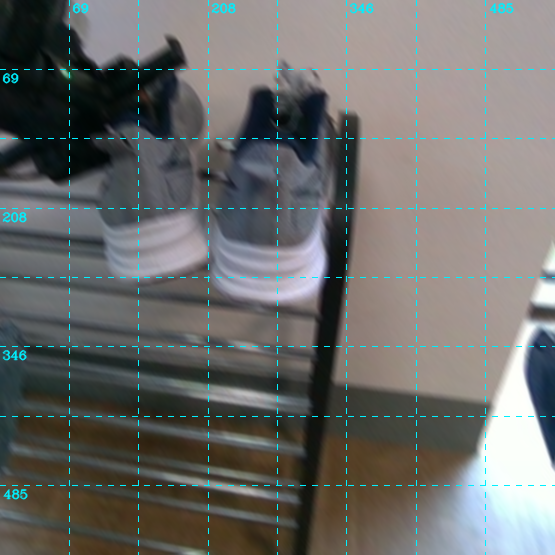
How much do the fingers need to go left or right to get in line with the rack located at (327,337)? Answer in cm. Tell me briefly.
It's 7.5cm right.
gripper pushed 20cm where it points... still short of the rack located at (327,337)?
Yes
